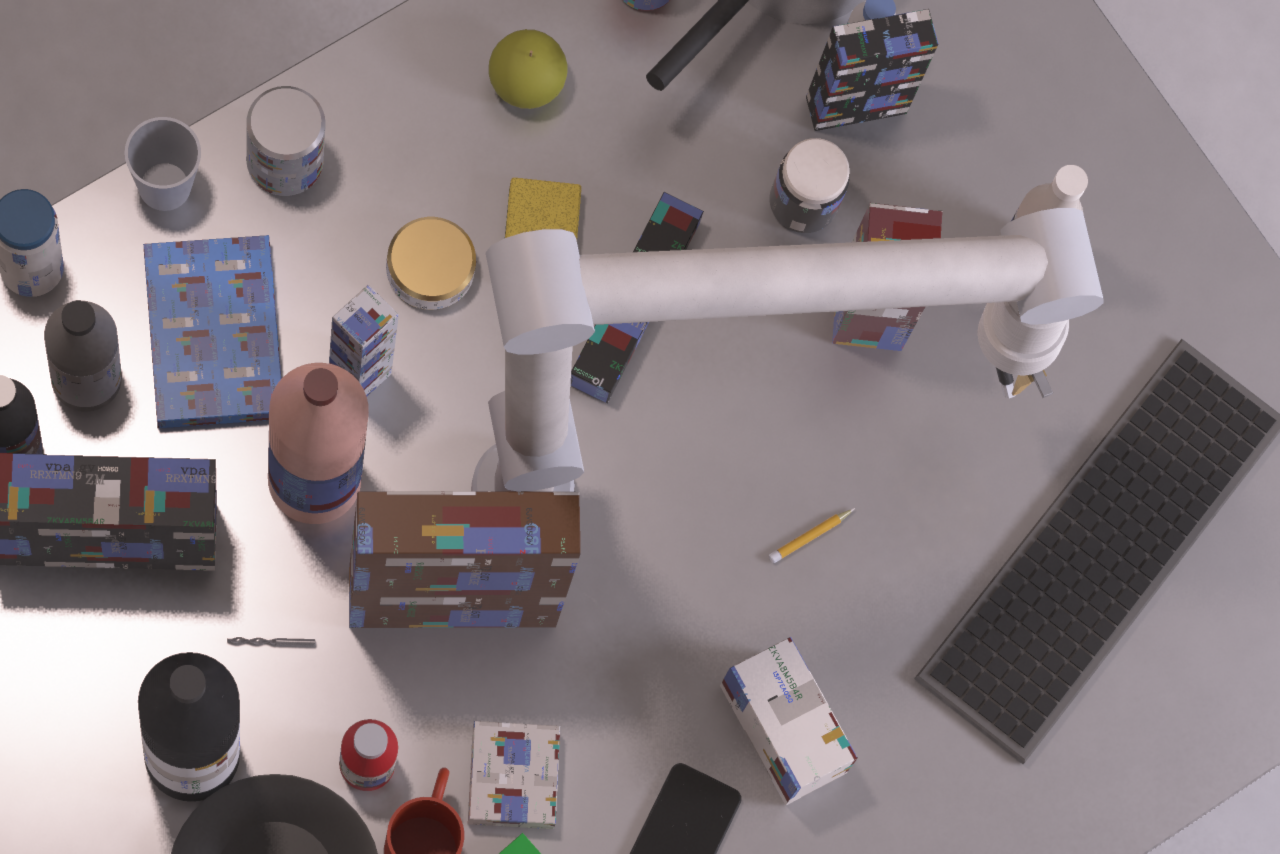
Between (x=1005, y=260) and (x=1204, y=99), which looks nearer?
(x=1005, y=260)

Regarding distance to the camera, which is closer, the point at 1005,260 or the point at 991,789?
the point at 1005,260

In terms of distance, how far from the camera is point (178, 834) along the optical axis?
359.4 centimetres

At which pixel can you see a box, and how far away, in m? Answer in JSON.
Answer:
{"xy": [514, 775], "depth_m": 3.628}

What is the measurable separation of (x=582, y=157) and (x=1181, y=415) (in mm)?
631

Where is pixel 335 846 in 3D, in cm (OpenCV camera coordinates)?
(-27.9, 38.5, 361.5)

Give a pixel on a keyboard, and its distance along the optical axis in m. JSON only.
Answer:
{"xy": [1100, 551], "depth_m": 3.758}

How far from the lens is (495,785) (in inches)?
142.67

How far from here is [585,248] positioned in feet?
12.49

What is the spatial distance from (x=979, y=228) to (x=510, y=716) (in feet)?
2.21

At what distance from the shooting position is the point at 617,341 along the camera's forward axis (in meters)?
3.75

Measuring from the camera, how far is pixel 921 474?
3777 millimetres

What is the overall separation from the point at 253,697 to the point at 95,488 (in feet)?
0.87

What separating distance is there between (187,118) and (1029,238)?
5.305 feet

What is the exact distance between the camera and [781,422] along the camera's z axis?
377.8 cm

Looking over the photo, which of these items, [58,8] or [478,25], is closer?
[478,25]

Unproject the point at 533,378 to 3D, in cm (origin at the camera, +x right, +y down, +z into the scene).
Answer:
(-8.8, -4.0, 326.3)

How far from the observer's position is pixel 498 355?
376.9cm

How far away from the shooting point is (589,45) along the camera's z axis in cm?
386.6
